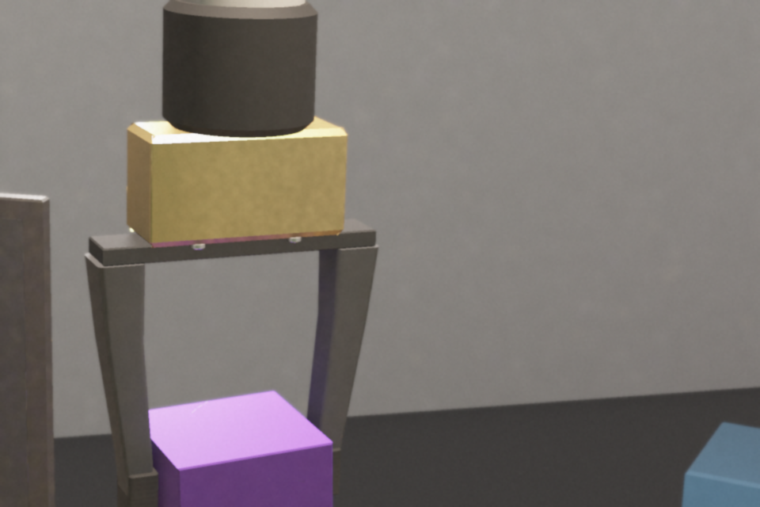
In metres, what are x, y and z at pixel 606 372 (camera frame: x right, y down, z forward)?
(0.640, 0.337, 4.532)

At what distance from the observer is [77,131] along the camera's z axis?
392.7 centimetres

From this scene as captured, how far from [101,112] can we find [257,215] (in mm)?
3483

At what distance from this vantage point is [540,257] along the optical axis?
4380mm

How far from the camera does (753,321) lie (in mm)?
4631

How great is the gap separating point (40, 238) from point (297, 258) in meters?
3.50

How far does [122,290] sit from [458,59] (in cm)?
369.8

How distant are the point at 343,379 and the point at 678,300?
13.359 ft

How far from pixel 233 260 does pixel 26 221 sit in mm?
3464

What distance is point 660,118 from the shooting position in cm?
437.9

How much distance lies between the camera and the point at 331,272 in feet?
1.81

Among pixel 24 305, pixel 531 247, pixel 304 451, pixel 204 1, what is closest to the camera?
pixel 204 1

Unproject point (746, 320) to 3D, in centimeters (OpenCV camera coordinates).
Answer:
(105.7, 19.3, 462.3)

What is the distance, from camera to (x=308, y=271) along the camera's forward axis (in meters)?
4.19

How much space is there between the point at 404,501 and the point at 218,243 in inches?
130.90

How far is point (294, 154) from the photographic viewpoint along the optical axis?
52.5 cm

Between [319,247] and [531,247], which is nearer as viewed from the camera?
[319,247]

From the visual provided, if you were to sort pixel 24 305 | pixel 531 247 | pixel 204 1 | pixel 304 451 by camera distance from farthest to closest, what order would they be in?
pixel 531 247, pixel 24 305, pixel 304 451, pixel 204 1

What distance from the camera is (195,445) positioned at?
0.54 metres

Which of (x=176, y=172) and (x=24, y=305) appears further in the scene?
(x=24, y=305)

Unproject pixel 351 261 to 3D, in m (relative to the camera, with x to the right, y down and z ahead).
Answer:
(-0.010, 0.003, 0.549)

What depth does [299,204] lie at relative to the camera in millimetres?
531
